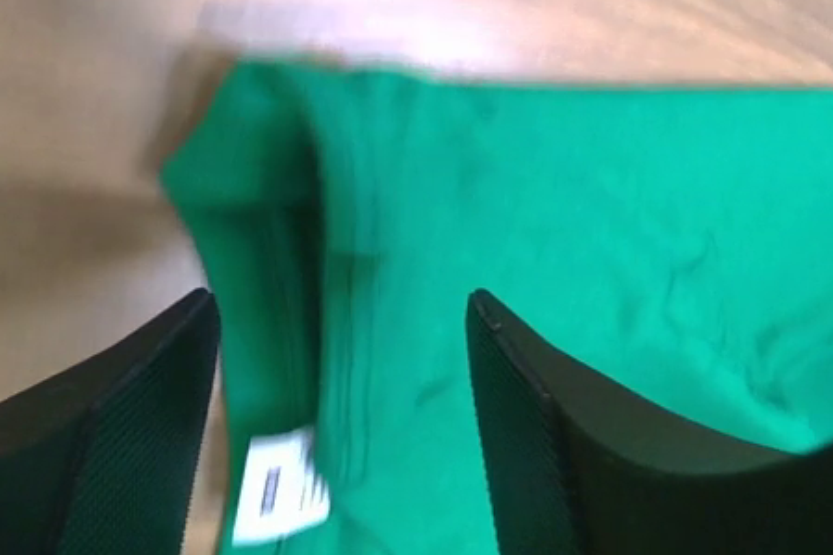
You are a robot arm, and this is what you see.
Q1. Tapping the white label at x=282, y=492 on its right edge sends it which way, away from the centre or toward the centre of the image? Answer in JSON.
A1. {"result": "away from the centre"}

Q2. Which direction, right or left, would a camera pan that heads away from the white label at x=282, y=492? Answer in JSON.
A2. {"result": "right"}

